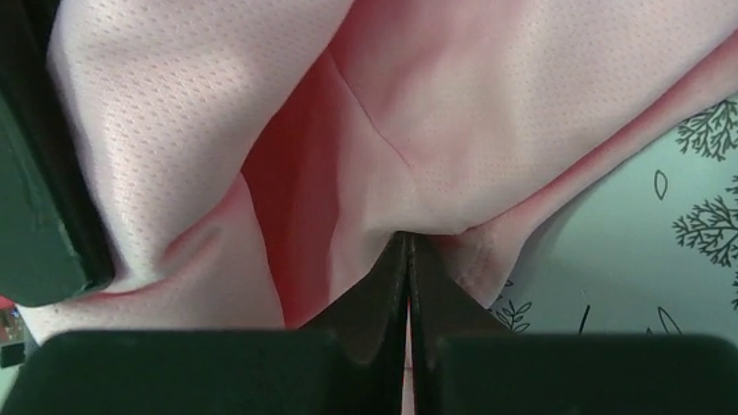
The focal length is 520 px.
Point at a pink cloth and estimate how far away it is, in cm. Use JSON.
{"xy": [432, 41], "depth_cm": 12.1}
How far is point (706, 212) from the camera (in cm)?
9.8
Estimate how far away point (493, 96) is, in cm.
11.1
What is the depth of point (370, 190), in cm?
13.8
